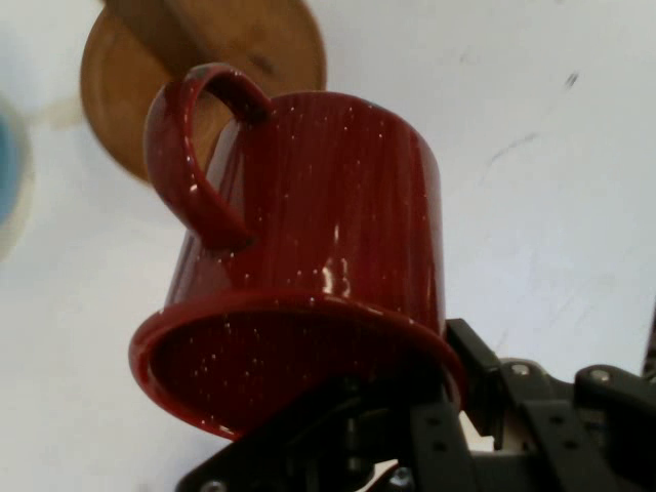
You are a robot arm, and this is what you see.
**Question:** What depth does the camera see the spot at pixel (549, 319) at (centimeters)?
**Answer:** approx. 35.2 cm

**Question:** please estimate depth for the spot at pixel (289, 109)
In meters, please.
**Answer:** approx. 0.169 m

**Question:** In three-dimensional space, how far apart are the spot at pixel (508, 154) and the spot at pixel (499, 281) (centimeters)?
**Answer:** approx. 7.5 cm

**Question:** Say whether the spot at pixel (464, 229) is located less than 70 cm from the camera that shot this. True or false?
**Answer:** true

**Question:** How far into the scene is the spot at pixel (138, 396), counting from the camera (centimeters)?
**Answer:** approx. 37.3 cm

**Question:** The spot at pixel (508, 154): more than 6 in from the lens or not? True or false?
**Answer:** true

